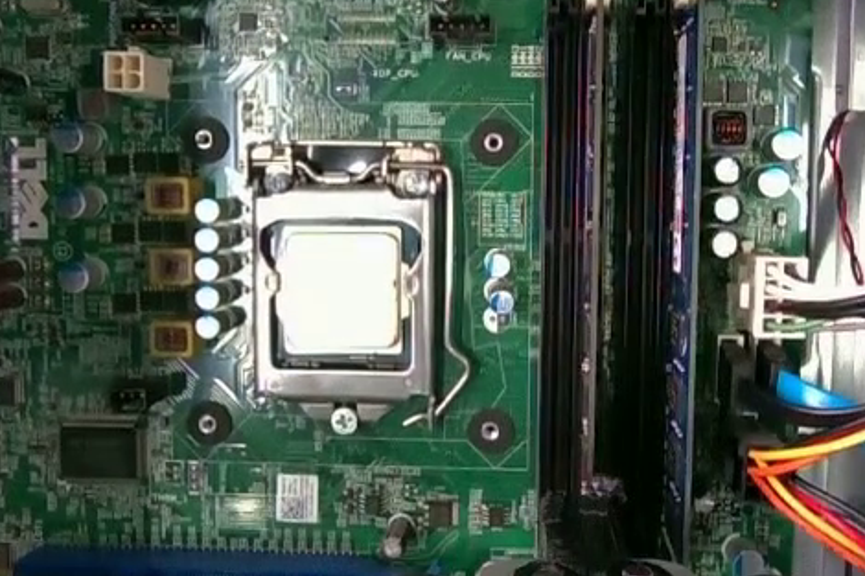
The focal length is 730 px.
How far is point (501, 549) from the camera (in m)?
0.194
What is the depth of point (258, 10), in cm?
18.7
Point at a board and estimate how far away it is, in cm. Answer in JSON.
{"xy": [289, 45], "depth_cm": 18.8}
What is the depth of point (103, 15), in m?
0.188
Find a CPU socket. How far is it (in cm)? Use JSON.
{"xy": [346, 240], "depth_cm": 18.4}
